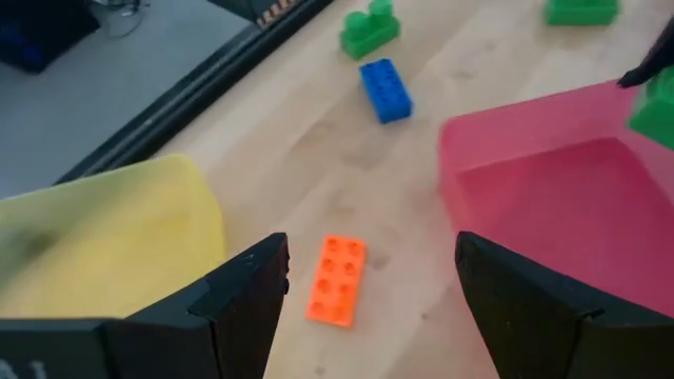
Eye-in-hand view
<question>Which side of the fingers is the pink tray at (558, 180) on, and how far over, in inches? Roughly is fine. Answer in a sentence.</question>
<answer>The left-right offset of the pink tray at (558, 180) with respect to the end effector is 7in right.</answer>
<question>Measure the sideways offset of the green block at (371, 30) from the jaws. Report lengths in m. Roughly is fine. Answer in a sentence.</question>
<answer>Lining my fingers up with the green block at (371, 30) takes a sideways move of 0.02m right.</answer>
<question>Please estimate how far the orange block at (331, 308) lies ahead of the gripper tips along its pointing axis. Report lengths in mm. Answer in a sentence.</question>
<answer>Only counting the approach direction, the orange block at (331, 308) is forward of the fingertip plane by 99mm.</answer>
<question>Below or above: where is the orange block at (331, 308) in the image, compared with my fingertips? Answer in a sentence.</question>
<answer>The orange block at (331, 308) appears below the fingertips in the image.</answer>
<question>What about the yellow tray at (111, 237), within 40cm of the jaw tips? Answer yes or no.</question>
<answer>yes</answer>
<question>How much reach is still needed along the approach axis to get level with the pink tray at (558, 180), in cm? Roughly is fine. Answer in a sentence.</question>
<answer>Only counting the approach direction, the pink tray at (558, 180) is forward of the fingertip plane by 17cm.</answer>
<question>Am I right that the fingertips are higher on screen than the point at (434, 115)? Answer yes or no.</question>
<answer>No.</answer>
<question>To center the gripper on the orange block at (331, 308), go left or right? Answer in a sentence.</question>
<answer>To grasp the orange block at (331, 308), the jaws have to slide left.</answer>
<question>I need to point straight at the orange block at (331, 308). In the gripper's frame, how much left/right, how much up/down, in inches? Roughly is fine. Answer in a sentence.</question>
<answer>To line the gripper up with the orange block at (331, 308) in its own frame, it should move 1in left and 4in down.</answer>
